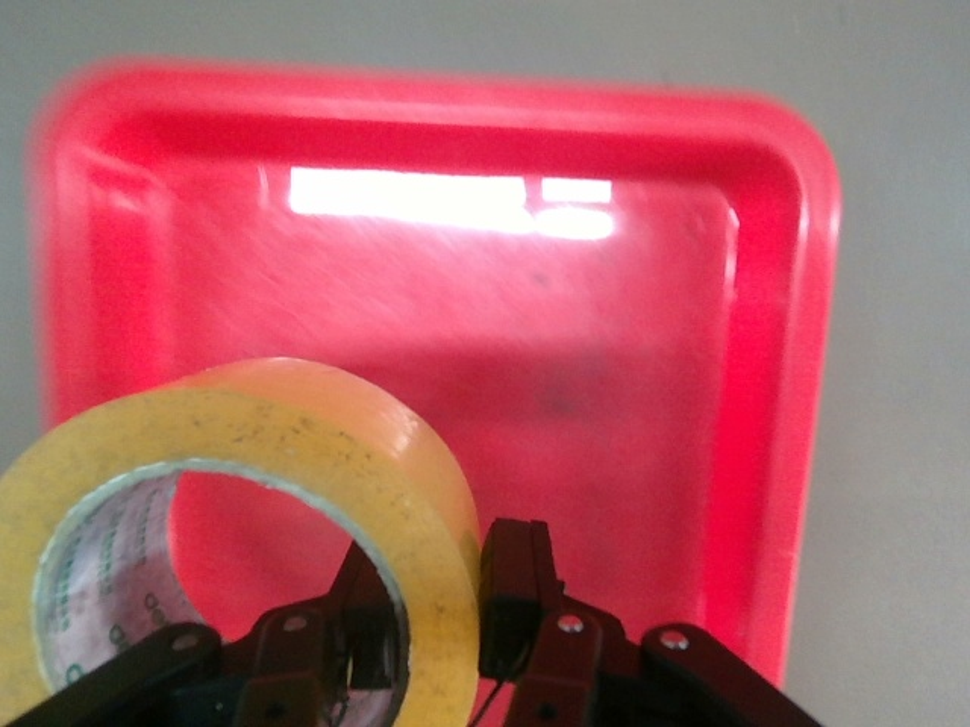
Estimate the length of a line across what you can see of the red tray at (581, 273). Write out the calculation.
Real span ≈ 26.7 cm
Edges: (40, 298), (817, 396)
Span in the image = √((817 - 40)² + (396 - 298)²) = 783 px
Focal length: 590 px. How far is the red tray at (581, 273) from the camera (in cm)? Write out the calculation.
Depth = focal length × real span / span in the image = 590 × 26.7 / 783 = 20.1 cm
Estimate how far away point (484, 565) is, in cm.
12.9
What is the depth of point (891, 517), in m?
0.238
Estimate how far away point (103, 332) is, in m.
0.202
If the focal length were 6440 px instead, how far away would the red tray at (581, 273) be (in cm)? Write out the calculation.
Depth = focal length × real span / span in the image = 6440 × 26.7 / 783 = 219.6 cm
